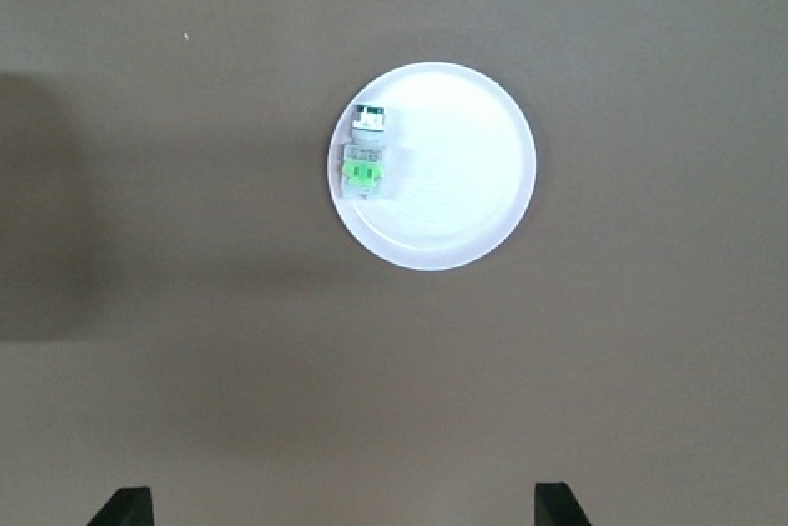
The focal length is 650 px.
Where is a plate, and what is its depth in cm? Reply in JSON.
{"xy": [469, 174], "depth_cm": 59.2}
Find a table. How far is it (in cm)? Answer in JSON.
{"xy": [344, 518], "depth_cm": 69.1}
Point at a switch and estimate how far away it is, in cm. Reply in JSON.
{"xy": [366, 149], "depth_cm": 56.3}
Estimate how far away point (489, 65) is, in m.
0.571
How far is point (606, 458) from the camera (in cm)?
66.8
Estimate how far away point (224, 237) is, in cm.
61.3
